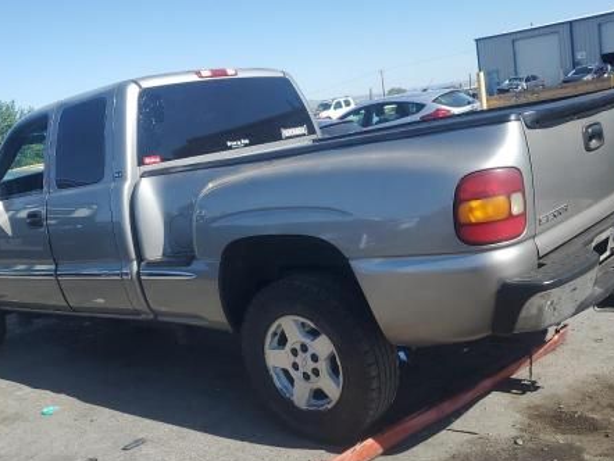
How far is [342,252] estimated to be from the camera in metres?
3.23

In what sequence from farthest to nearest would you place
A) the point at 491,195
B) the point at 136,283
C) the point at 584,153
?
the point at 136,283 → the point at 584,153 → the point at 491,195

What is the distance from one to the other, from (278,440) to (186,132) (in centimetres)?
199

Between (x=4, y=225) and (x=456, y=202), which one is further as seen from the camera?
(x=4, y=225)

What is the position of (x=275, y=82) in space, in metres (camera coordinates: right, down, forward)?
(-0.23, -1.08, 5.29)

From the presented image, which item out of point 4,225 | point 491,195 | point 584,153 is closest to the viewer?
point 491,195

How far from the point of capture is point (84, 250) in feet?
15.0

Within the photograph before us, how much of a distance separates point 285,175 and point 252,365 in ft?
3.45

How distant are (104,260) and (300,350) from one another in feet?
5.07

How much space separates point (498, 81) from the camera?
5736cm

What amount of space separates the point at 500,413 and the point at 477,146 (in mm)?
1588

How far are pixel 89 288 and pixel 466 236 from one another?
267cm

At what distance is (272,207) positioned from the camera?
3.43 m

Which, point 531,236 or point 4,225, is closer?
point 531,236

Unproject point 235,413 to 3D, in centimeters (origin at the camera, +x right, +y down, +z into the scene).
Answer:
(-42, 107, 423)

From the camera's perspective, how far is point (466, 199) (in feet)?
9.53

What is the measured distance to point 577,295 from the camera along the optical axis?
306 centimetres

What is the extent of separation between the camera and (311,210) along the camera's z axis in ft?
10.8

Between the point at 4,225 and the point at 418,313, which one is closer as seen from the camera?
the point at 418,313

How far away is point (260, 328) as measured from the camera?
3661mm

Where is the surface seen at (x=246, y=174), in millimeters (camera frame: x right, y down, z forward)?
(-303, -282, 3610)

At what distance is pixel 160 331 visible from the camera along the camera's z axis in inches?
245

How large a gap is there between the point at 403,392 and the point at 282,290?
3.78 ft
